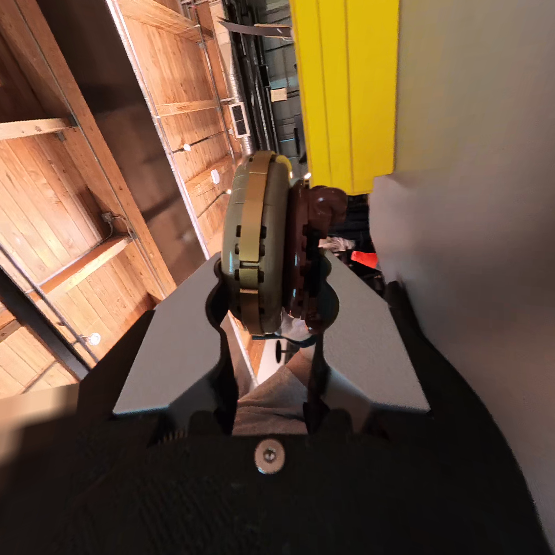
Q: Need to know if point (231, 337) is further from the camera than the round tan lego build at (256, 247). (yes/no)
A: yes
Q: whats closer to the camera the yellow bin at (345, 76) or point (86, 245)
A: The yellow bin at (345, 76) is closer.
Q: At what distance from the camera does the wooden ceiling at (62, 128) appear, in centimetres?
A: About 241.7 cm from the camera.
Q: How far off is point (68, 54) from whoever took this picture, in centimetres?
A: The depth is 225.6 cm.
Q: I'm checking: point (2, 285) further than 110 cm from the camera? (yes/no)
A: yes
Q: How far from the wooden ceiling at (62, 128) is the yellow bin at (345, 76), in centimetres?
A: Approximately 321.8 cm.
